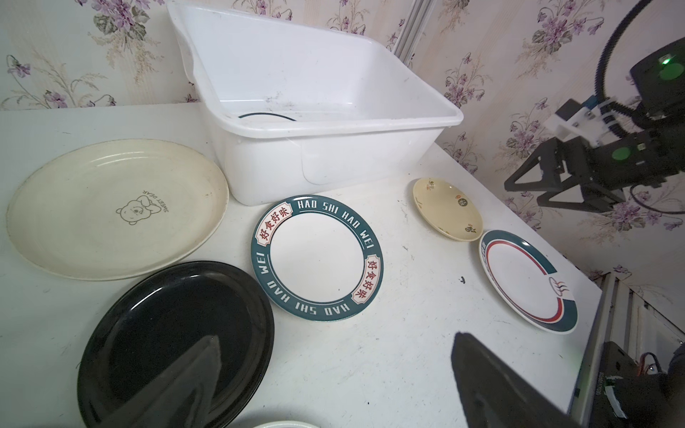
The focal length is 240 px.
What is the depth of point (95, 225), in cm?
27.0
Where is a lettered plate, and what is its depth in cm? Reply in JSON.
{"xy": [317, 257], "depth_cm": 33.0}
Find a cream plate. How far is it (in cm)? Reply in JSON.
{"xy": [446, 207], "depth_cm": 49.7}
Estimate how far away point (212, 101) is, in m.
0.23
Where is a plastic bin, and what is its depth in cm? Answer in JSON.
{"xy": [279, 61], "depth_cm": 49.3}
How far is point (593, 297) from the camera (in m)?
0.47
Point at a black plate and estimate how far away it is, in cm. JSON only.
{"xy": [198, 299], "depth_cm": 25.1}
